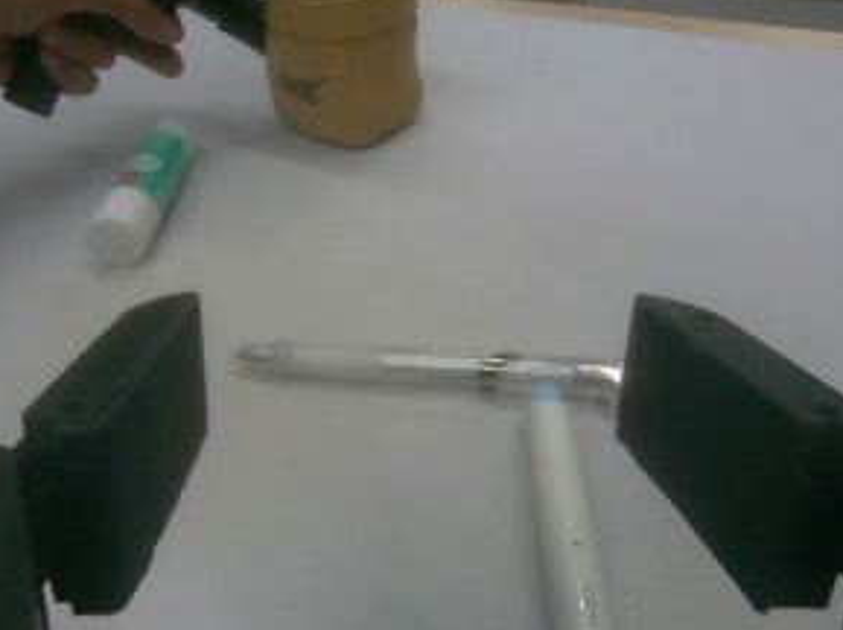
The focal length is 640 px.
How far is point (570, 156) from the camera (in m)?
0.307
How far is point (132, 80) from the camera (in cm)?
45.6
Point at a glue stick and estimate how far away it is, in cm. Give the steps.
Pixel: (129, 211)
Opposite edges: (117, 181), (167, 206)
Span in pixels = √((167 − 117)² + (206 − 181)²) = 56 px
Physical span ≈ 2.4 cm
Distance = focal length × physical span / span in pixels = 640 × 2.4 / 56 = 27.4 cm
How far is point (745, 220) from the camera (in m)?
0.255
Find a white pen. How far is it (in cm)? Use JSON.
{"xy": [503, 371], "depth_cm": 20.4}
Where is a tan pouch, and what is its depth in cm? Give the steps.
Pixel: (339, 30)
Opposite edges: (266, 52), (415, 52)
Span in pixels = 415 − 266 = 149 px
Physical span ≈ 7.7 cm
Distance = focal length × physical span / span in pixels = 640 × 7.7 / 149 = 33.1 cm
